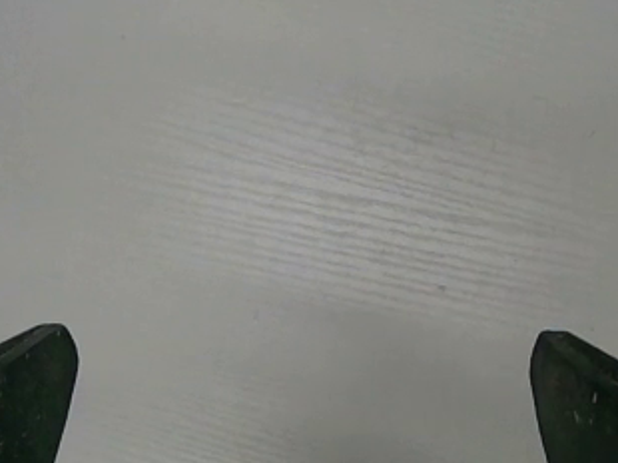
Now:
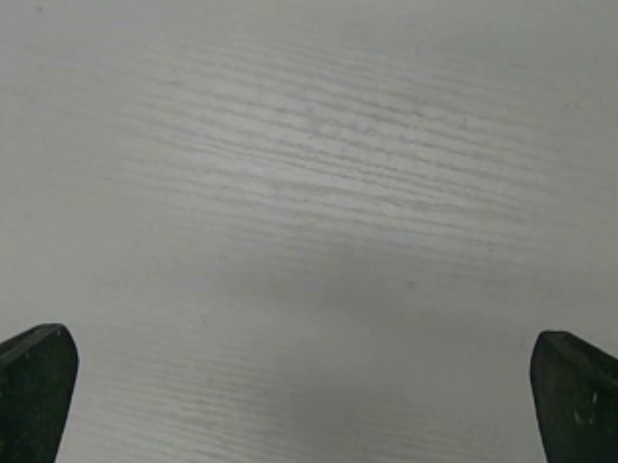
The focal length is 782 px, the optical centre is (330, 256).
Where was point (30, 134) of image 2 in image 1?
[107, 145]
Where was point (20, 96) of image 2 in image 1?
[100, 111]
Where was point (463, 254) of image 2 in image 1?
[489, 263]
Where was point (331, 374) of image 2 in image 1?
[367, 368]
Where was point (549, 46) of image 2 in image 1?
[569, 81]
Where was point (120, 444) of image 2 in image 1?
[172, 425]
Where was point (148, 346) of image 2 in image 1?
[202, 337]
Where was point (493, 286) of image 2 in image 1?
[516, 292]
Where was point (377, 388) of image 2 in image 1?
[408, 382]
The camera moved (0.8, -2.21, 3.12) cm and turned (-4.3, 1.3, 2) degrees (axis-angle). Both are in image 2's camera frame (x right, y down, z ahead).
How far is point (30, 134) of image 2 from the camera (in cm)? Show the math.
In image 1: (107, 145)
Lens distortion: small
Corrected for the turn = (107, 145) rotated by (4.3, -1.3, -2) degrees = (80, 92)
Shift in x = 80 - 30 = 50 px
Pixels from centre = 80 - 330 = -250 px
Depth = (focal length * move right - pixels from centre * move ahead) / shift = (782 * 0.8 - (-250) * 3.12) / 50 = (625.6 - (-780)) / 50 = 1405.6 / 50 = 28.1 cm
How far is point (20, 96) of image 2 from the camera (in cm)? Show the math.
In image 1: (100, 111)
Lens distortion: small
Corrected for the turn = (100, 111) rotated by (4.3, -1.3, -2) degrees = (70, 57)
Shift in x = 70 - 20 = 50 px
Pixels from centre = 70 - 330 = -260 px
Depth = (focal length * move right - pixels from centre * move ahead) / shift = (782 * 0.8 - (-260) * 3.12) / 50 = (625.6 - (-811.2)) / 50 = 1436.8 / 50 = 28.7 cm
